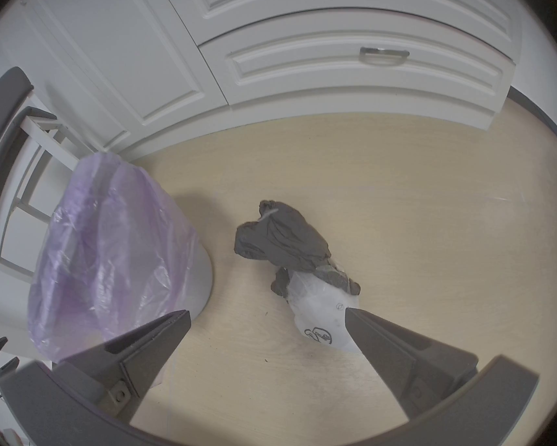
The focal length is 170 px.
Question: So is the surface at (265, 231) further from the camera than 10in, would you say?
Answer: no

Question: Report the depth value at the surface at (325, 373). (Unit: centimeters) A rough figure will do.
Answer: The surface at (325, 373) is at a depth of 18cm.

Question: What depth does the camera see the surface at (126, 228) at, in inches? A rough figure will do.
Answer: The estimated depth of the surface at (126, 228) from the camera is 4in.

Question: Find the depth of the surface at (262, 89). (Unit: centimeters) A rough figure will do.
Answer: Along the camera's viewing axis, the surface at (262, 89) is 37cm out.

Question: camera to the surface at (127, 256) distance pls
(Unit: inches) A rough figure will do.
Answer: The surface at (127, 256) sits 3in from the camera.

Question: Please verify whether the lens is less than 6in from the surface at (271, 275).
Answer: no

